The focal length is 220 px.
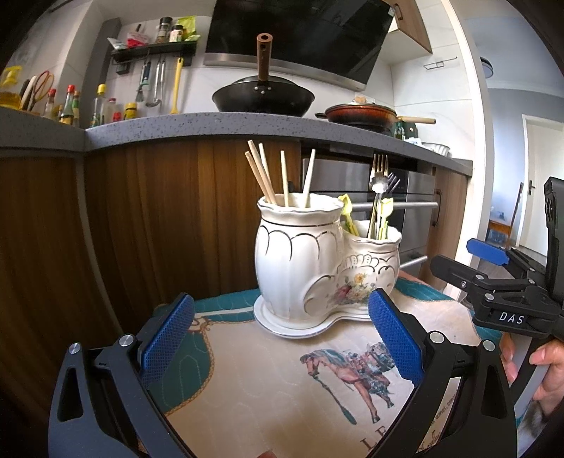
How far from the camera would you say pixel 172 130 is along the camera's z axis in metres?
0.311

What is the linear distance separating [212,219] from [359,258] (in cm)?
30.0

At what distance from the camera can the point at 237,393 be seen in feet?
0.503

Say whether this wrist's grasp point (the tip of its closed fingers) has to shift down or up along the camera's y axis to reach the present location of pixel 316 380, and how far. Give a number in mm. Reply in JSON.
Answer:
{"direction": "down", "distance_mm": 106}

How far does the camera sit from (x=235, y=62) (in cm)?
74.5

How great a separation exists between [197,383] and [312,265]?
157 millimetres

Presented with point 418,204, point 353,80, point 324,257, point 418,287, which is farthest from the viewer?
point 353,80

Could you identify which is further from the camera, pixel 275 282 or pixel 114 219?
pixel 114 219

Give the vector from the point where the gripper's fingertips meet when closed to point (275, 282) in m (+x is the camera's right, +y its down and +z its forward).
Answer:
(-0.006, 0.011, 0.068)

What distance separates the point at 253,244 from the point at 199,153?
0.219 metres

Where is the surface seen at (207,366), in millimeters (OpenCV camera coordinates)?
(-75, 134, 178)

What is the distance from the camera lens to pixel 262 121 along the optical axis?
1.208 feet

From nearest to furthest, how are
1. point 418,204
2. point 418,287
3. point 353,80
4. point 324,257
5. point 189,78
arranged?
point 324,257, point 418,287, point 418,204, point 189,78, point 353,80

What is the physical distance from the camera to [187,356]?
186mm

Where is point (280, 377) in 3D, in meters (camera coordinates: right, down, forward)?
(-0.002, 0.139, 0.176)

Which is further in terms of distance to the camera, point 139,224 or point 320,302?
point 139,224

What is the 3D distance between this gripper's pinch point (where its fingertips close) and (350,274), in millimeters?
107

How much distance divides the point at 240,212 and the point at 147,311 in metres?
0.317

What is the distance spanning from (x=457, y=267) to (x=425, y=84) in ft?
4.753

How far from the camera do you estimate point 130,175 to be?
0.324m

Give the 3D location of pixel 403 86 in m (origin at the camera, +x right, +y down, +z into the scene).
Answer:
(0.828, -1.001, 1.059)

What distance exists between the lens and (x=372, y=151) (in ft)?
2.143

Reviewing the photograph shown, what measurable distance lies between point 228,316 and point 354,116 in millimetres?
815

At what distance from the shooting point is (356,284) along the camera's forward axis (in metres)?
0.214

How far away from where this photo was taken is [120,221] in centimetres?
33.8

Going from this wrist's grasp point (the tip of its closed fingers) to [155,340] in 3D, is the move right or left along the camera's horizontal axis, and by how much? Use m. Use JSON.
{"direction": "left", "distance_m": 0.049}

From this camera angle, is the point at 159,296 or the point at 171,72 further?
the point at 171,72
